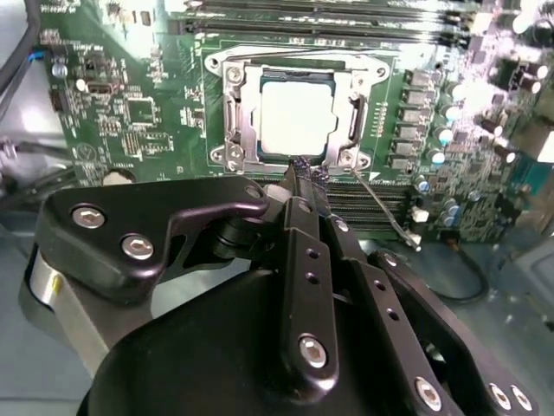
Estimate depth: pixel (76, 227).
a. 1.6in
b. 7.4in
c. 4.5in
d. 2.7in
d.

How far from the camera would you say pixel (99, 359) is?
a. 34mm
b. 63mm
b.

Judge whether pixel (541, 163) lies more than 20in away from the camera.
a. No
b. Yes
a.

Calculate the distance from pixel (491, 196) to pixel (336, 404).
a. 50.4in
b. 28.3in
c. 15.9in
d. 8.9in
d.

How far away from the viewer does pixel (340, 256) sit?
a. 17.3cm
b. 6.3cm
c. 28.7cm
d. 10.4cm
d.

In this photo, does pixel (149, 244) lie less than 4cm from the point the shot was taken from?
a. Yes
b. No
b.

